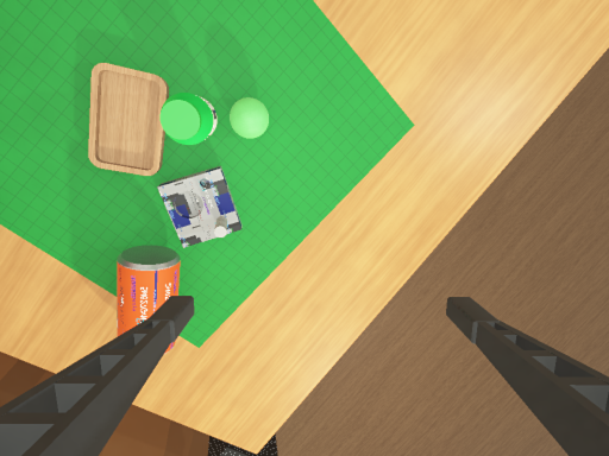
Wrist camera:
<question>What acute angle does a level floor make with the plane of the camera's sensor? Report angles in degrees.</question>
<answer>21 deg.</answer>
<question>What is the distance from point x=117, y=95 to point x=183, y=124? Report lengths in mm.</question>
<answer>147 mm.</answer>
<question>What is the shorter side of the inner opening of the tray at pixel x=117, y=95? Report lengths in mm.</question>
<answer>59 mm.</answer>
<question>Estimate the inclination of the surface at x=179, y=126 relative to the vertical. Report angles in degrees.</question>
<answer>90 deg.</answer>
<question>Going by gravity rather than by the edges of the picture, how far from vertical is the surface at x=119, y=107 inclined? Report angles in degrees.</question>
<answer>90 deg.</answer>
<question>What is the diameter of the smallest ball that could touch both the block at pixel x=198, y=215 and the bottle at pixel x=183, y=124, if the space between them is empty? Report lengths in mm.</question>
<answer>35 mm.</answer>
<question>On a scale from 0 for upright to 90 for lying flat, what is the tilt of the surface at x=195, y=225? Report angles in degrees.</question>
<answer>89 deg.</answer>
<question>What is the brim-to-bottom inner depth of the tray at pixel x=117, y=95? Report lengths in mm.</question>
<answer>9 mm.</answer>
